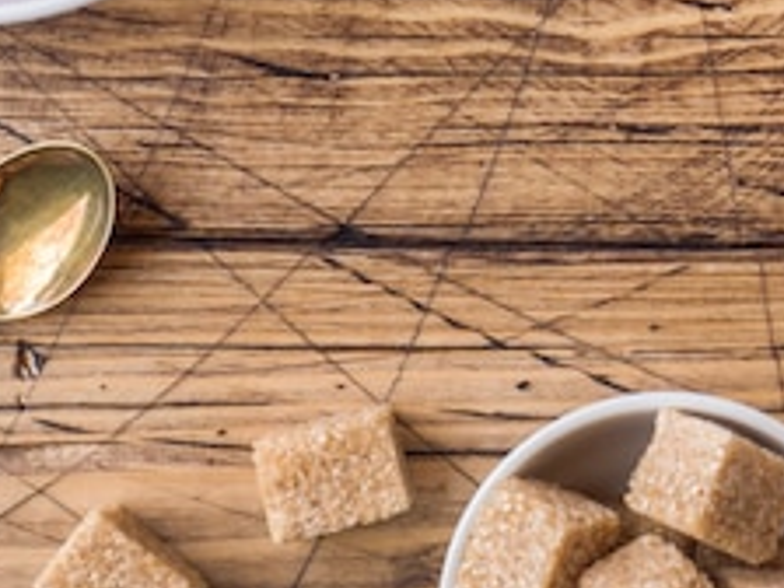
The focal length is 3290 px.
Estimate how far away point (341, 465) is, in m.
0.566
